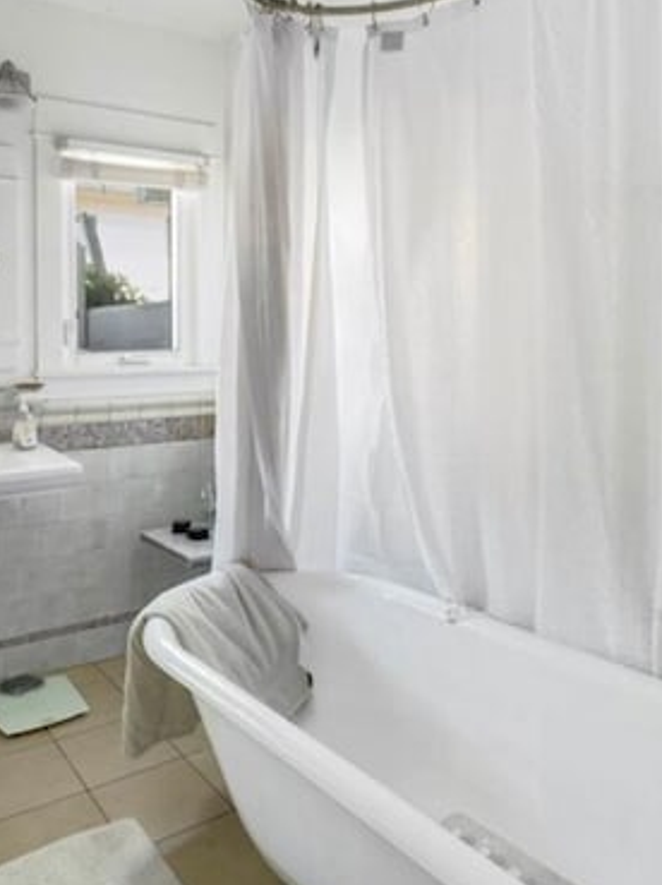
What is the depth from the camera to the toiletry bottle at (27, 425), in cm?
280.6
